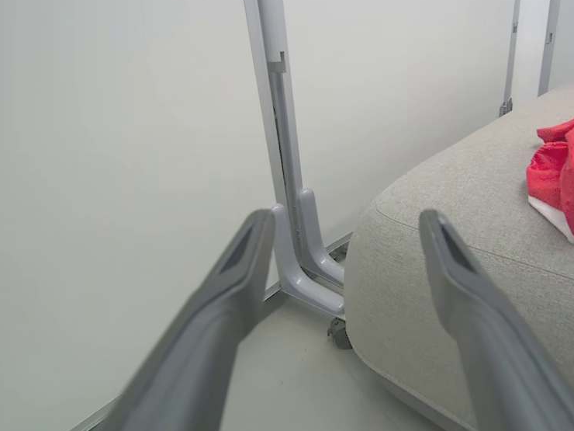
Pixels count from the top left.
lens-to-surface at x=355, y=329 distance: 50.9 cm.
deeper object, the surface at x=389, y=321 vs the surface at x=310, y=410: The surface at x=310, y=410.
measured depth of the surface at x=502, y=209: 36.2 cm.
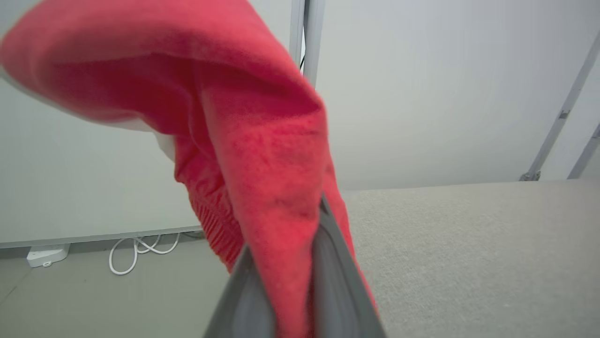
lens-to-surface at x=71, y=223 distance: 61.6 cm.
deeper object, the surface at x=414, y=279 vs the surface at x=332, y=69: The surface at x=332, y=69.
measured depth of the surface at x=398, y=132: 73.4 cm.
